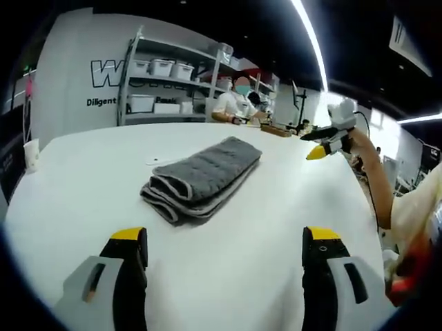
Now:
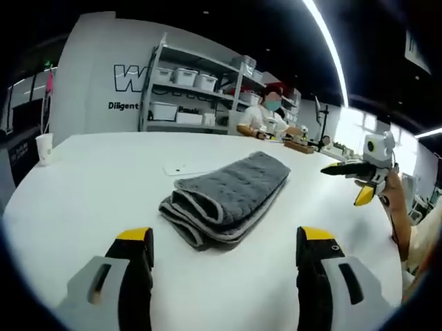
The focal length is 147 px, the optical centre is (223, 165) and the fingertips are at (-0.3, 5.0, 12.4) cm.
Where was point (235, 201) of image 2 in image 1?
[204, 181]
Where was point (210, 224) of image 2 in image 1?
[182, 201]
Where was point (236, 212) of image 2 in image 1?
[204, 189]
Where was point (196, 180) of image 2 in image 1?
[171, 166]
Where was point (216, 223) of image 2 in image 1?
[187, 200]
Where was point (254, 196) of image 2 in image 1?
[222, 177]
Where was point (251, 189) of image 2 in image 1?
[220, 171]
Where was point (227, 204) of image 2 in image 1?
[196, 183]
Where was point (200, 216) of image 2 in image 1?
[174, 195]
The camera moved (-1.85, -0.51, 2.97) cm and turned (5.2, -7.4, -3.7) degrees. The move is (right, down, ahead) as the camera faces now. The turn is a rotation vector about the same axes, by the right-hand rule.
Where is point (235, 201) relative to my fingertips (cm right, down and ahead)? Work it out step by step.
Match in image 1: (204, 181)
Lens distortion: small
With the camera's turn undone = (204, 181) rotated by (-5.2, 7.4, 3.7) degrees = (222, 194)
Parallax in x = 222 - 235 = -13 px
Pixels from centre = 222 - 223 = -1 px
Depth = (focal length × move right - pixels from centre × move ahead) / parallax = (147 × (-1.85) - (-1) × 2.97) / (-13) = (-271.95 - (-2.97)) / (-13) = -268.98 / (-13) = 20.7 cm
Right of the camera = (x - centre x) × depth / focal length = (235 - 223) × 20.7 / 147 = 1.7 cm
Down from the camera = (y - centre y) × depth / focal length = (201 - 165) × 20.7 / 147 = 5.1 cm
Offset = (right, down, depth) - fingertips = (1.7, 5.1, 20.7) - (-0.3, 5.0, 12.4) = (2.0, 0.1, 8.3) cm
Between the fingers? no
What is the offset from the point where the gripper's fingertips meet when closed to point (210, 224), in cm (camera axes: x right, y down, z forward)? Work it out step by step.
Match in image 1: (182, 201)
Lens distortion: too large to triangulate
Depth ≈ 16.4 cm
Right of the camera ≈ -1.6 cm
Down from the camera ≈ 7.0 cm
Offset = (right, down, depth) - fingertips = (-1.6, 7.0, 16.4) - (-0.3, 5.0, 12.4) = (-1.3, 2.0, 4.0) cm
Between the fingers? no
